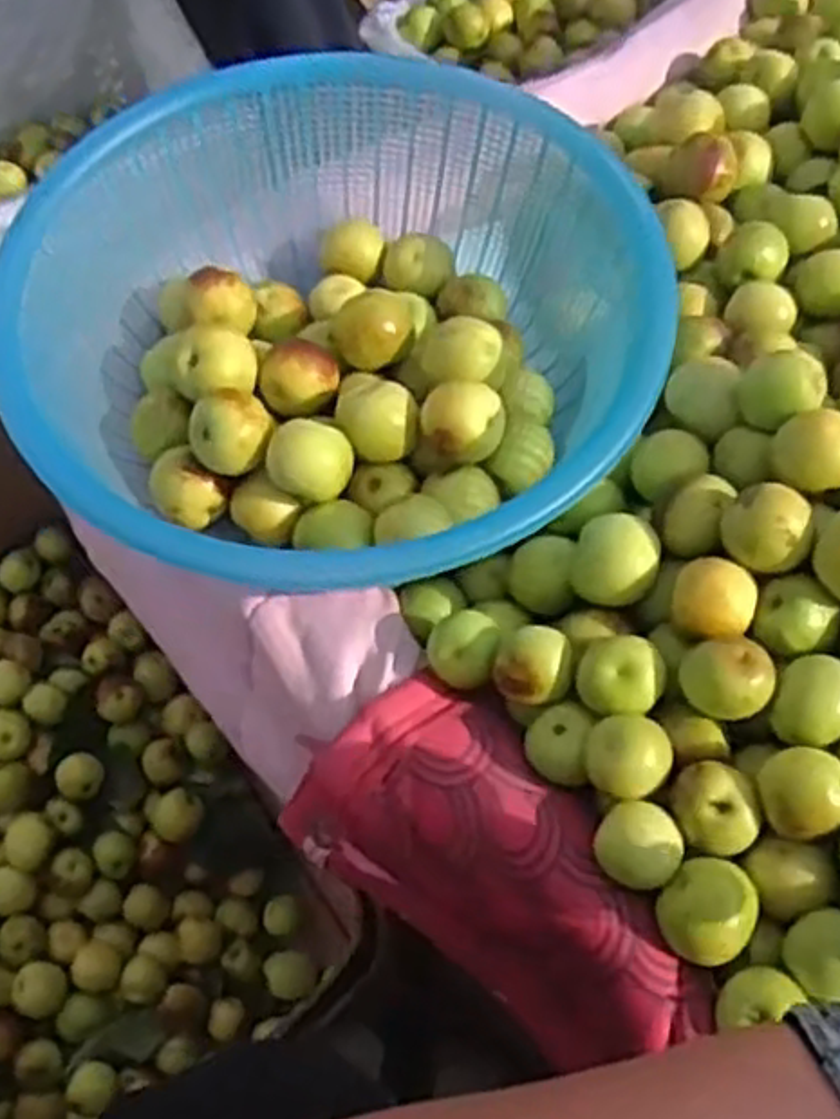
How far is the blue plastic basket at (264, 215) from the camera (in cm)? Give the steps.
Endpoints: (0, 323), (677, 323)
Physical size ≈ 30.8 cm
Apparent size = 677 - 0 = 677 px
Focal length ≈ 1130 px
Distance from the camera = focal length · physical size / apparent size = 1130 · 30.8 / 677 = 51.4 cm
